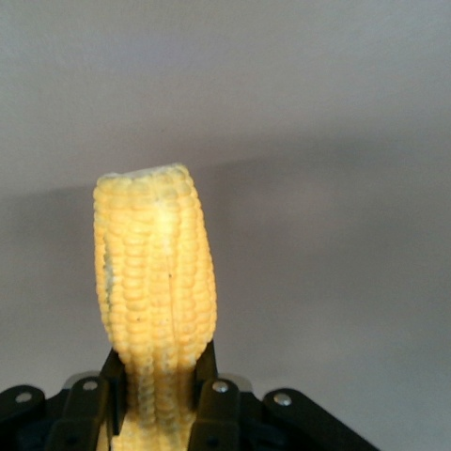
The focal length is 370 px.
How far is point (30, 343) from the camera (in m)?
0.240
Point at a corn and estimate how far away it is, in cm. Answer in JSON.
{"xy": [155, 279], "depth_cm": 12.0}
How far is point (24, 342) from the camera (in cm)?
23.9
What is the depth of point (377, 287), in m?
0.246
